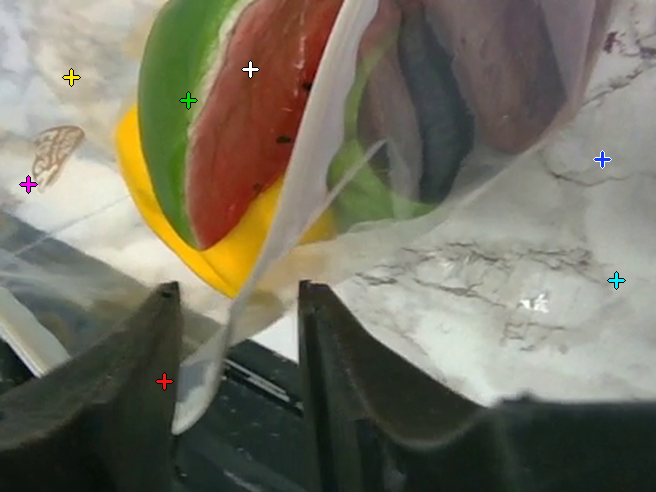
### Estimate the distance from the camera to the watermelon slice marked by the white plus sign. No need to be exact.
17 centimeters.

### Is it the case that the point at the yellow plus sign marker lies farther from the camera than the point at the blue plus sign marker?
Yep.

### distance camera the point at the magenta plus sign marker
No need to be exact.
50 centimeters.

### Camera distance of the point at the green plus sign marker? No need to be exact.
16 centimeters.

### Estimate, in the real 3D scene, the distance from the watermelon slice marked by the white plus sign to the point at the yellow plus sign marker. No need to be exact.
35 centimeters.

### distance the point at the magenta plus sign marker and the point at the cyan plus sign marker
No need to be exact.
44 centimeters.

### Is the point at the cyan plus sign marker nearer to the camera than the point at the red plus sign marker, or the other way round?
The point at the red plus sign marker.

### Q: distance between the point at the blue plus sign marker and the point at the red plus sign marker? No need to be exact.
24 centimeters.

